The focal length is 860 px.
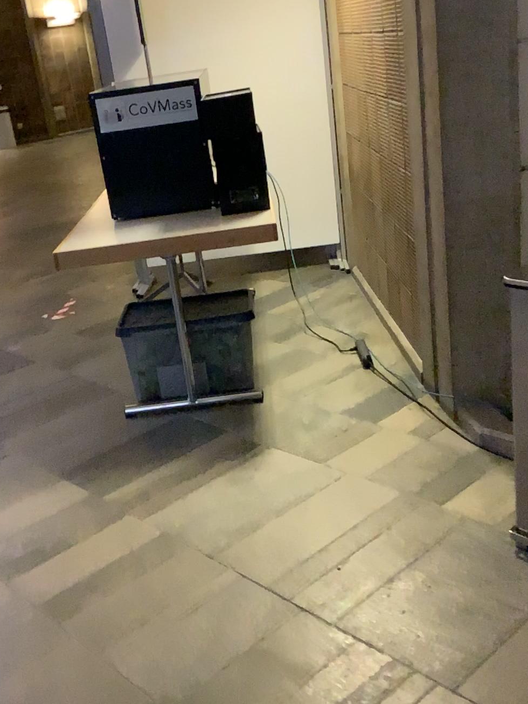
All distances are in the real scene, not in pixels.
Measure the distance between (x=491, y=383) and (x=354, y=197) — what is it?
1792 mm

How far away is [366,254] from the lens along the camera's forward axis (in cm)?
452

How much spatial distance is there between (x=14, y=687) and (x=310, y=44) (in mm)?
3915

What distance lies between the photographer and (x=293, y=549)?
2.47 m

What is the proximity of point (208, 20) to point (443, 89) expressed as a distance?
2.45m

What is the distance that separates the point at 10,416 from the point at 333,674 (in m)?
2.14

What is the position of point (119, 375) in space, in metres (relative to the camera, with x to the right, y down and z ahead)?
(-0.67, 0.11, 3.95)

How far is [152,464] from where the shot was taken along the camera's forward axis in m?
3.07

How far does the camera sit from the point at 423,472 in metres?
2.80

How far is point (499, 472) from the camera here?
273 centimetres

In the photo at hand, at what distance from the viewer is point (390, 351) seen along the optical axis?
383cm

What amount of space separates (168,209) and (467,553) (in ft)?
6.17

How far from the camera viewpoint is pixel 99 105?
3.47m

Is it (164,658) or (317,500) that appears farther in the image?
(317,500)

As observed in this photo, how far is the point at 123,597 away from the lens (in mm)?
2342

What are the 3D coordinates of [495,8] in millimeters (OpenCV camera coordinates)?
(699, -1040, 2628)

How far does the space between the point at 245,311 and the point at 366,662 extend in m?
1.86

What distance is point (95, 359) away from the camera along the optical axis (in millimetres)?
4195

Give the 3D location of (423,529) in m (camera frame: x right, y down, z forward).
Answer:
(0.46, 0.51, 2.49)
